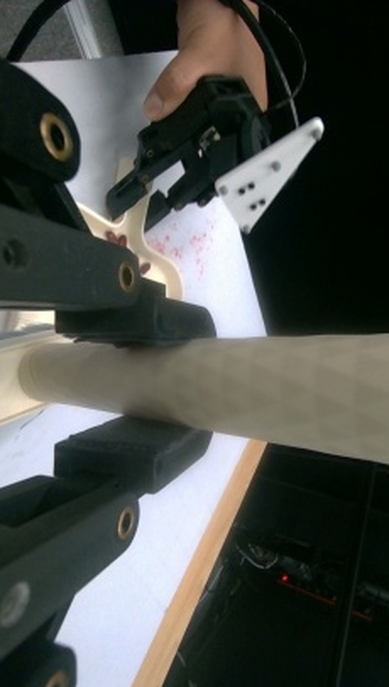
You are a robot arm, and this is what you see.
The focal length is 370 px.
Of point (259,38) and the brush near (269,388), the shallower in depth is the brush near (269,388).
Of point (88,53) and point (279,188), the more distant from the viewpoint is point (88,53).
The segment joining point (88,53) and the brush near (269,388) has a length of 144.3 centimetres.
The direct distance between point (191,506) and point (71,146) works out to 43.7 centimetres.
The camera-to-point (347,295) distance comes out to 116.8 centimetres.
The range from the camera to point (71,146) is 6.2 centimetres.
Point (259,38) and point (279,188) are 10.2 centimetres apart.
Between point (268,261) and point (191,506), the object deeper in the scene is point (268,261).
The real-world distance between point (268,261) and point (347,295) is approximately 27.5 centimetres.
